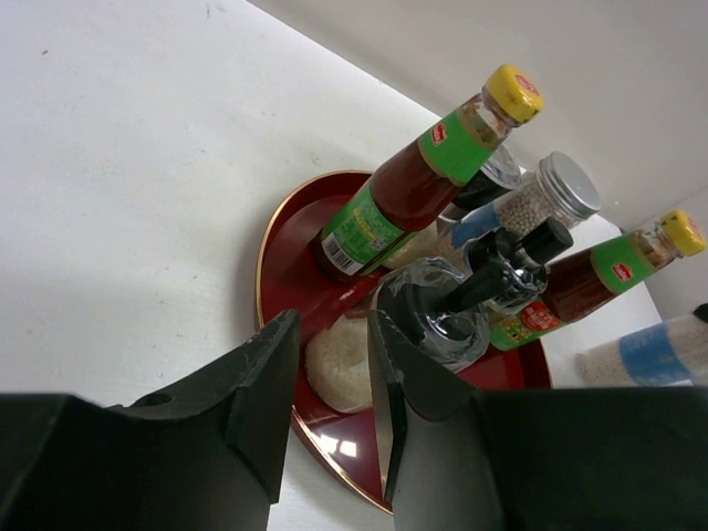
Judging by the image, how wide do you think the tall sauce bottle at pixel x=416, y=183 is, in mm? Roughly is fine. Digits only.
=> 44
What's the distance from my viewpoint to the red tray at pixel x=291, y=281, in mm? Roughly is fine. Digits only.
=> 324
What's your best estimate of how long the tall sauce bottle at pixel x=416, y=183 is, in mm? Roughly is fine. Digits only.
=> 187
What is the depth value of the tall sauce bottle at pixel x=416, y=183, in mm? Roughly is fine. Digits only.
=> 267
